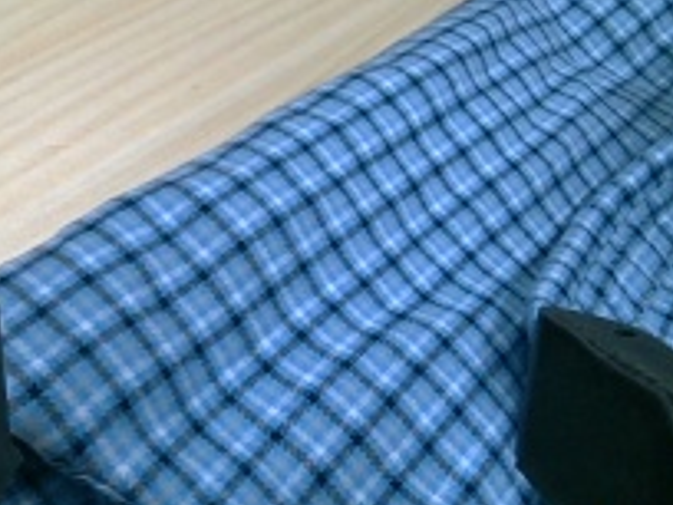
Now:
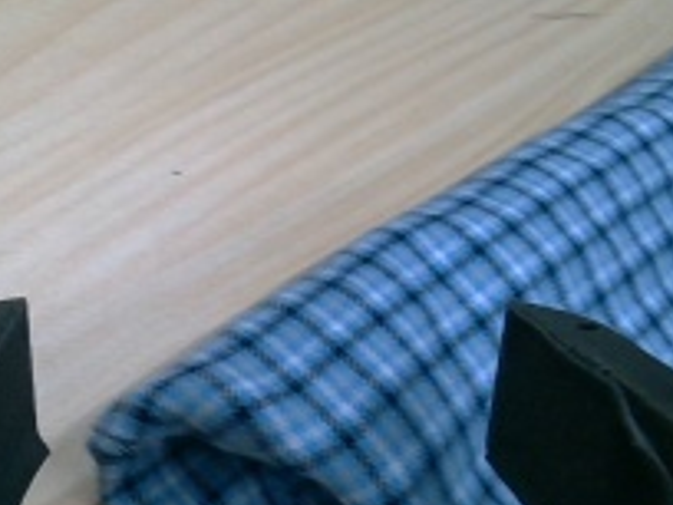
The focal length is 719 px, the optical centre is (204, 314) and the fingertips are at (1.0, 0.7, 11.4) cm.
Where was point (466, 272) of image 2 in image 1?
[192, 230]
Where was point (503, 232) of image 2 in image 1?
[230, 190]
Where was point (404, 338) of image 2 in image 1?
[111, 296]
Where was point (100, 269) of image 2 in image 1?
out of view
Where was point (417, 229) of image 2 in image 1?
[147, 195]
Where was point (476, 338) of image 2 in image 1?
[197, 289]
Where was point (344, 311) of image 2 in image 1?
[54, 275]
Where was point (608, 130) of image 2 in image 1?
[353, 88]
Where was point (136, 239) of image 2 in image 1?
out of view
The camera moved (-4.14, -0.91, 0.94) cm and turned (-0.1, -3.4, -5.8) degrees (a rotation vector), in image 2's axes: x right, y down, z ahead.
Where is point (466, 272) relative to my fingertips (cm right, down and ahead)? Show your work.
Same point in image 1: (192, 230)
Lens distortion: small
Without the rotation = (192, 230) rotated by (0.1, 3.4, 5.8) degrees = (243, 230)
Disparity in x = 243 - 466 = -223 px
Pixels from centre = 243 - 204 = 39 px
Depth = (focal length · move right - pixels from centre · move ahead) / disparity = (719 · (-4.14) - 39 · 0.94) / (-223) = (-2976.66 - 36.66) / (-223) = -3013.32 / (-223) = 13.5 cm
Right of the camera = (x - centre x) · depth / focal length = (466 - 204) · 13.5 / 719 = 4.9 cm
Down from the camera = (y - centre y) · depth / focal length = (272 - 314) · 13.5 / 719 = -0.8 cm
From the fingertips = (right, down, depth) - fingertips = (4.9, -0.8, 13.5) - (1.0, 0.7, 11.4) = (3.9, -1.5, 2.1) cm
Between the fingers? no
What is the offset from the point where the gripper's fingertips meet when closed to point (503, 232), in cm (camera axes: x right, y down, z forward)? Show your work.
Same point in image 1: (230, 190)
Lens distortion: small
Without the rotation = (230, 190) rotated by (0.1, 3.4, 5.8) degrees = (285, 194)
Disparity in x = 285 - 503 = -218 px
Pixels from centre = 285 - 204 = 81 px
Depth = (focal length · move right - pixels from centre · move ahead) / disparity = (719 · (-4.14) - 81 · 0.94) / (-218) = (-2976.66 - 76.14) / (-218) = -3052.8 / (-218) = 14.0 cm
Right of the camera = (x - centre x) · depth / focal length = (503 - 204) · 14.0 / 719 = 5.8 cm
Down from the camera = (y - centre y) · depth / focal length = (232 - 314) · 14.0 / 719 = -1.6 cm
From the fingertips = (right, down, depth) - fingertips = (5.8, -1.6, 14.0) - (1.0, 0.7, 11.4) = (4.8, -2.3, 2.6) cm
Between the fingers? no
